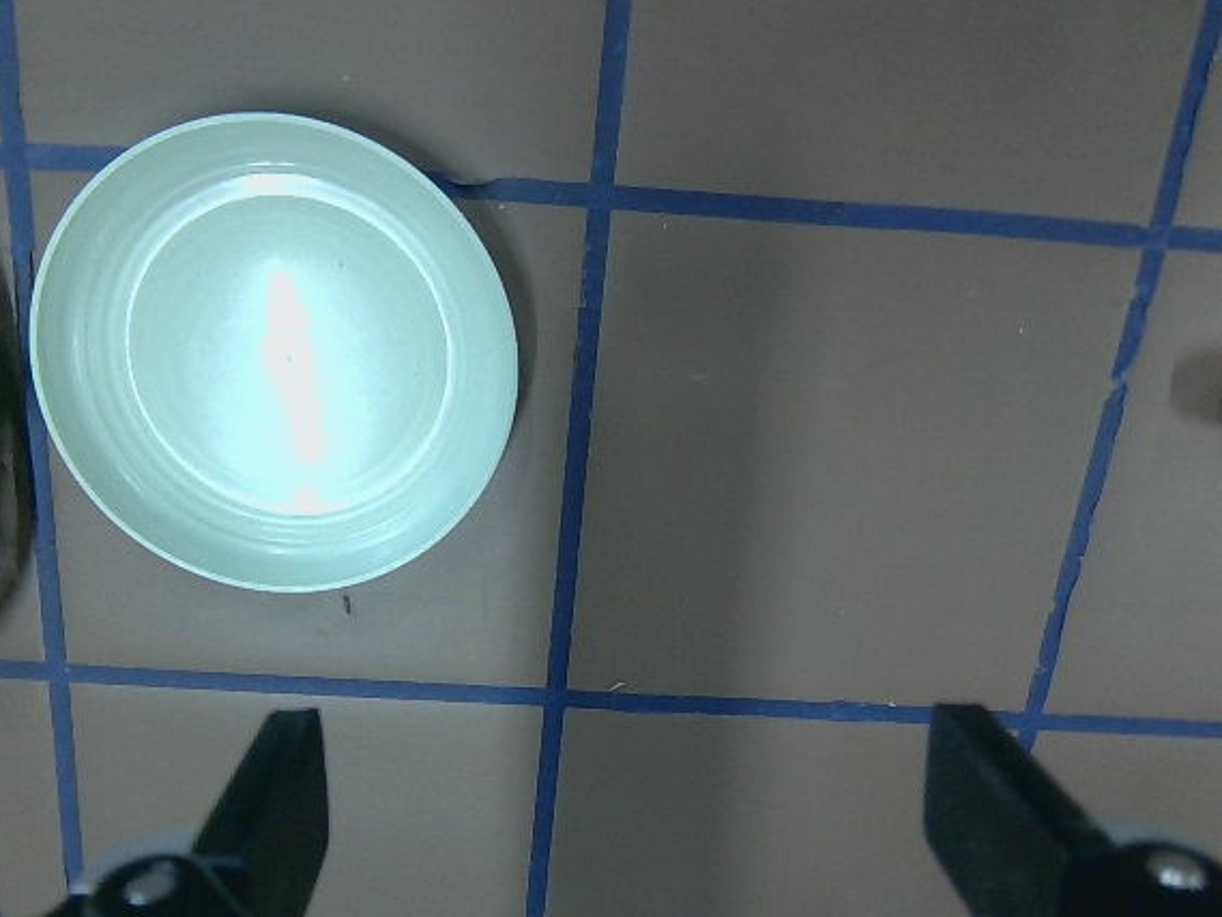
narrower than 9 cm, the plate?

No.

